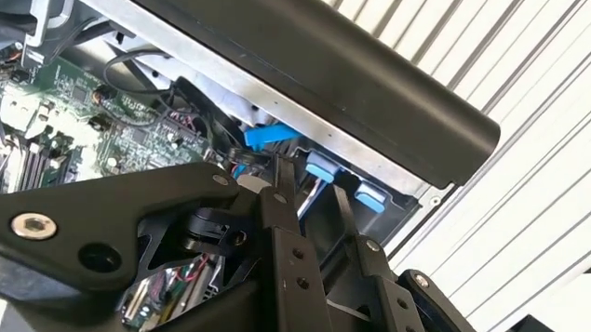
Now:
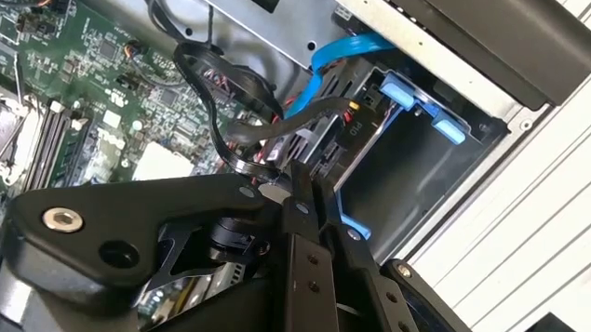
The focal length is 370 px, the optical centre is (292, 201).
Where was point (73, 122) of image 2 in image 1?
[52, 161]
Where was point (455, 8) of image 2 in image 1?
[358, 107]
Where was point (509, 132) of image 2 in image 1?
[421, 206]
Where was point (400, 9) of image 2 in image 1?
[309, 109]
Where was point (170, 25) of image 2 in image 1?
[136, 69]
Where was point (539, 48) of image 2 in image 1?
[439, 139]
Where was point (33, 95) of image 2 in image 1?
[14, 135]
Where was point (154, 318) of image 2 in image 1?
[141, 331]
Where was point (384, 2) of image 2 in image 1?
[294, 103]
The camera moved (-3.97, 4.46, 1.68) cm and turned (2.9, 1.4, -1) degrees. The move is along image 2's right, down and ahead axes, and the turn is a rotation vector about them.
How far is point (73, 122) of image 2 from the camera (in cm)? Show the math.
In image 1: (52, 161)
Lens distortion: small
With the camera's turn undone = (52, 161) rotated by (-2.9, -1.4, 1) degrees = (41, 175)
Shift in y = 175 − 122 = 53 px
Pixels from centre = 175 − 201 = -26 px
Depth = (focal length × move down − pixels from centre × move ahead) ÷ shift = (370 × 4.46 − (-26) × 1.68) ÷ 53 = (1650.2 − (-43.68)) ÷ 53 = 1693.88 ÷ 53 = 32.0 cm
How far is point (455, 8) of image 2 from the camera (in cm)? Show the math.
In image 1: (358, 107)
Lens distortion: small
With the camera's turn undone = (358, 107) rotated by (-2.9, -1.4, 1) degrees = (349, 128)
Shift in y = 128 − 8 = 120 px
Pixels from centre = 128 − 201 = -73 px
Depth = (focal length × move down − pixels from centre × move ahead) ÷ shift = (370 × 4.46 − (-73) × 1.68) ÷ 120 = (1650.2 − (-122.64)) ÷ 120 = 1772.84 ÷ 120 = 14.8 cm
